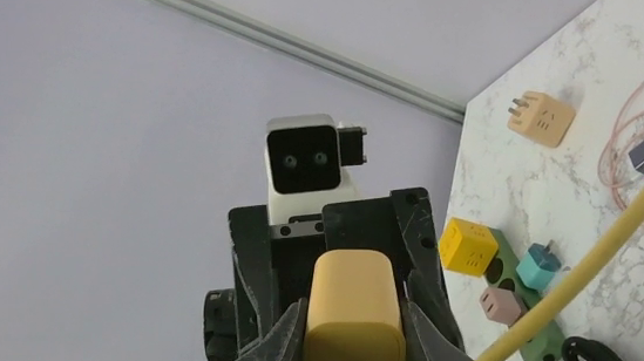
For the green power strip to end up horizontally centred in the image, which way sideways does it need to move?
left
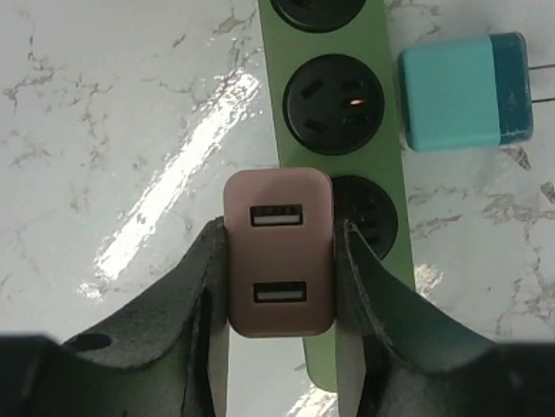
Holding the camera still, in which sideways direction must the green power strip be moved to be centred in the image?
left
